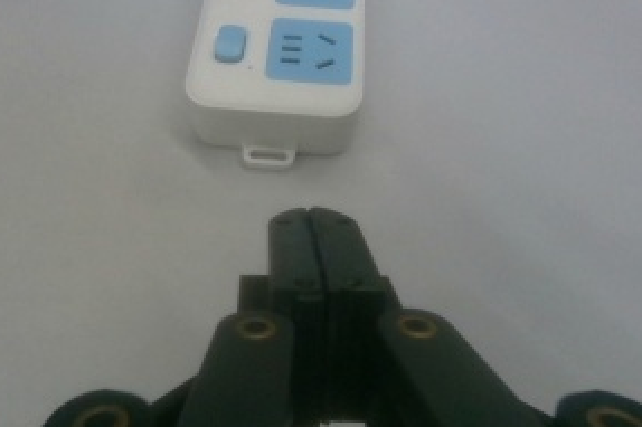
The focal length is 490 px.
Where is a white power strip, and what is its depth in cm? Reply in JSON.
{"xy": [278, 57], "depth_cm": 19.8}
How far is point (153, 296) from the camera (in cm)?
18.3
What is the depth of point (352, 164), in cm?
21.0
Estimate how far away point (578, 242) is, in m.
0.19
